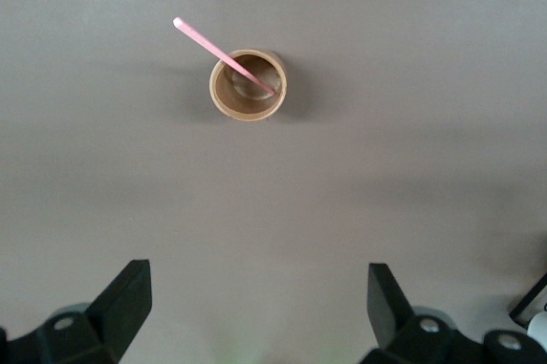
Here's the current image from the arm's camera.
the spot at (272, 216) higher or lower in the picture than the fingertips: higher
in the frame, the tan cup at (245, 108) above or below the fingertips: above
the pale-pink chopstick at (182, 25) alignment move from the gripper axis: 7.6 centimeters to the left / 13.5 centimeters up
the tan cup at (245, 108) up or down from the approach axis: up
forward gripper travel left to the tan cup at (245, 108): 29.9 centimeters
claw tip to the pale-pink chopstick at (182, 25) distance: 22.5 centimeters
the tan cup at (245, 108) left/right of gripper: left
